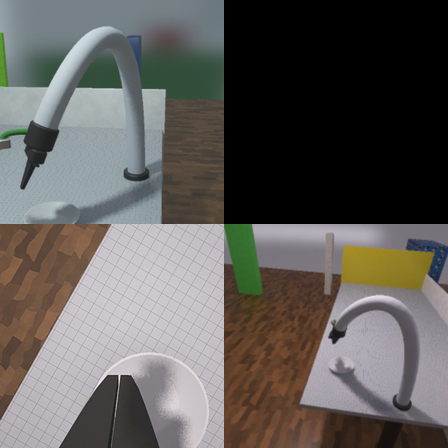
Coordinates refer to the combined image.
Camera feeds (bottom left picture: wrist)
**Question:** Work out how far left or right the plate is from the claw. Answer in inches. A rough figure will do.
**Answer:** It's 2 inches to the right.

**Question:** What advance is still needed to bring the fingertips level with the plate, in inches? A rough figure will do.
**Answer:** Roughly 4 inches ahead of the tips.

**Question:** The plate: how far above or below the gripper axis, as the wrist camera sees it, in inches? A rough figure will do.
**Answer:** That's 4 inches down, gripper frame.

